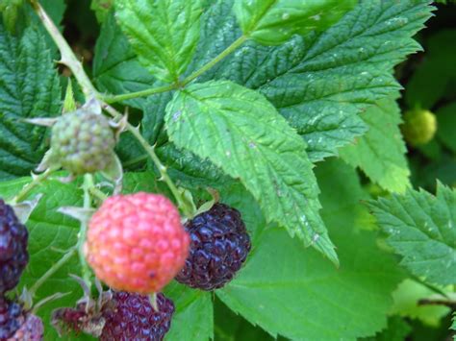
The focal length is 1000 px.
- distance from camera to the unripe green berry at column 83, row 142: 13.1 cm.
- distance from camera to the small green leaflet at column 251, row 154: 14.4 cm.
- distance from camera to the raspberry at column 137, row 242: 12.5 cm.
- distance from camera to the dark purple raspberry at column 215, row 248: 15.0 cm.
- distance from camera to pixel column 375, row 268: 19.9 cm.
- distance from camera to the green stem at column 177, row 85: 15.1 cm.
